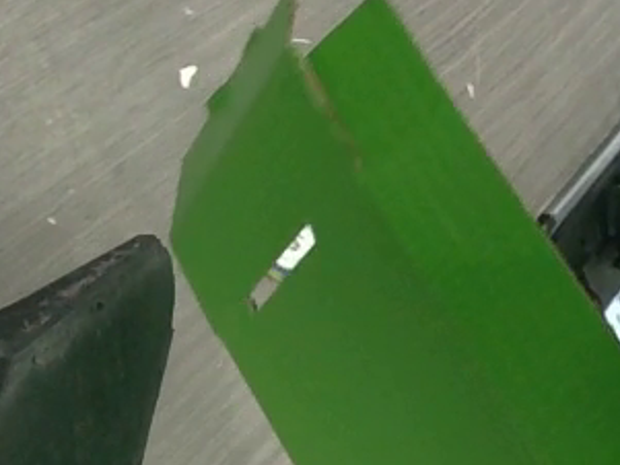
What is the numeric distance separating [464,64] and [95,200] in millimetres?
233

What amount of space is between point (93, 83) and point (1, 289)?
3.32 inches

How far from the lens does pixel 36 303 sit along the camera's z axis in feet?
0.373

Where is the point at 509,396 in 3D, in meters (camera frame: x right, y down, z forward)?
(0.033, 0.027, 0.148)

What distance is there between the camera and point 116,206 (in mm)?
365

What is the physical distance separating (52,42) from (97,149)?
0.145ft

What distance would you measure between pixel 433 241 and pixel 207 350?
0.256 metres

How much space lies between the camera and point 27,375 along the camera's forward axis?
0.098 meters

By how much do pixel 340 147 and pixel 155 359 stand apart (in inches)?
1.87

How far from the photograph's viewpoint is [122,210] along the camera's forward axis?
36.7cm

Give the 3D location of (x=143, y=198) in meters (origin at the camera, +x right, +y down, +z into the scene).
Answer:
(-0.066, -0.015, 0.373)

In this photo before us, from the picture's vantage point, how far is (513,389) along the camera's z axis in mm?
148

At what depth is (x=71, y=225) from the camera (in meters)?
0.354

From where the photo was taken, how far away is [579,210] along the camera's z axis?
0.559 m

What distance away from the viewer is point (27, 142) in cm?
34.2

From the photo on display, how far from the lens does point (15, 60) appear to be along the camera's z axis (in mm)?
337

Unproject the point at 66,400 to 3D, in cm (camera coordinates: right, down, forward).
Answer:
(-2.7, 1.9, 10.8)

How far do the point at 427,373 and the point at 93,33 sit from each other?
245 millimetres
